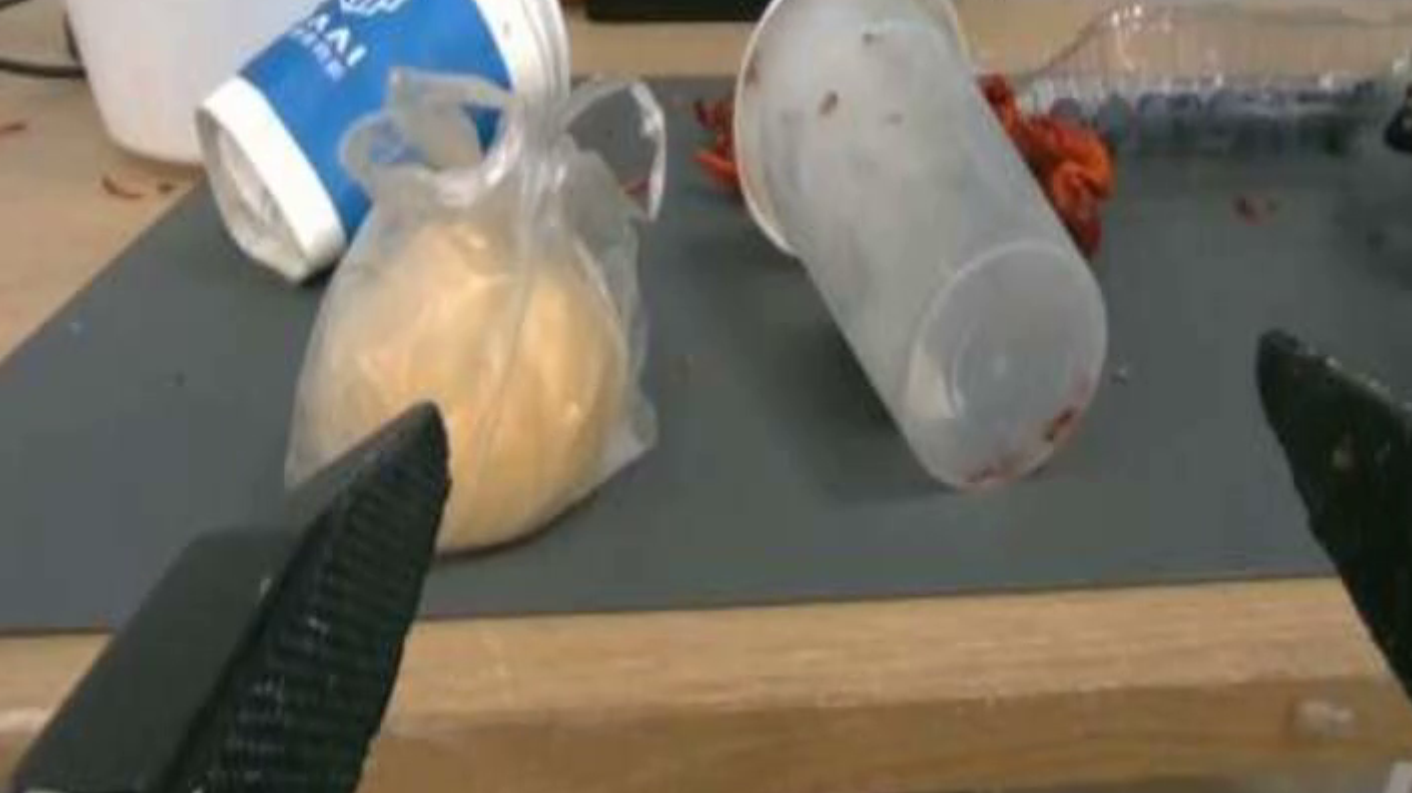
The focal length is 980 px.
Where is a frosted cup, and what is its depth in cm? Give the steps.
Pixel: (882, 173)
Opposite edges: (811, 275), (1024, 164)
Size in the image = sqrt((1024 - 811)**2 + (275 - 164)**2) = 240 px
Actual size ~ 6.5 cm
Depth = focal length * actual size / size in the image = 980 * 6.5 / 240 = 26.5 cm
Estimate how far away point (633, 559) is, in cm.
23.4
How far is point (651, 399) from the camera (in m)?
0.292
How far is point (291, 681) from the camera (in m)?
0.084
